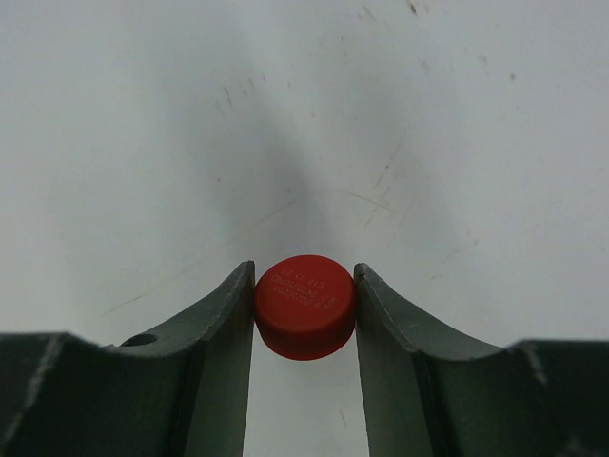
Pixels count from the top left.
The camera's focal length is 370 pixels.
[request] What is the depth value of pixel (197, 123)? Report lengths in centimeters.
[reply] 20.2 cm
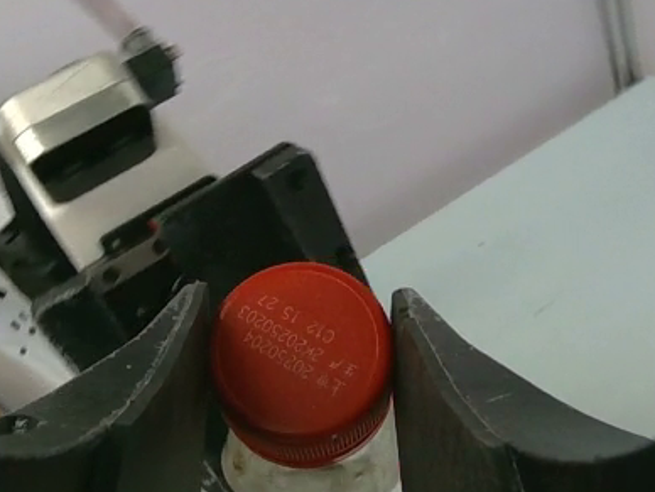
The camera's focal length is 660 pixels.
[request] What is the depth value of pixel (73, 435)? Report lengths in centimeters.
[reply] 6.8 cm
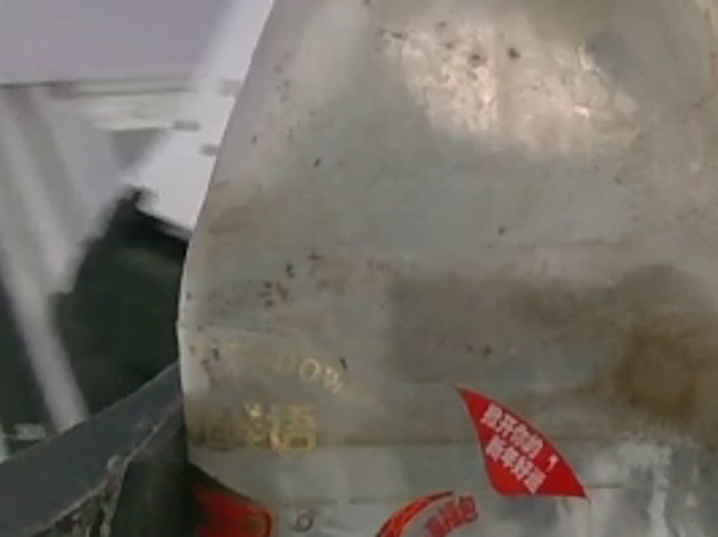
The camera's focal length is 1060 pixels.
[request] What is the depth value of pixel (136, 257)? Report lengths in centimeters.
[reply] 50.5 cm
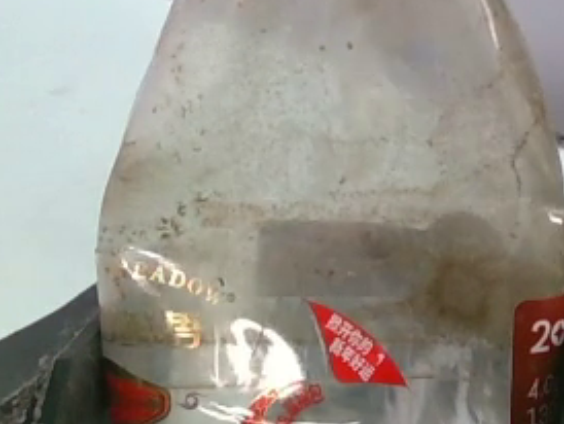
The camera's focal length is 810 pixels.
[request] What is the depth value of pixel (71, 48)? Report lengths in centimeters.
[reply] 73.5 cm
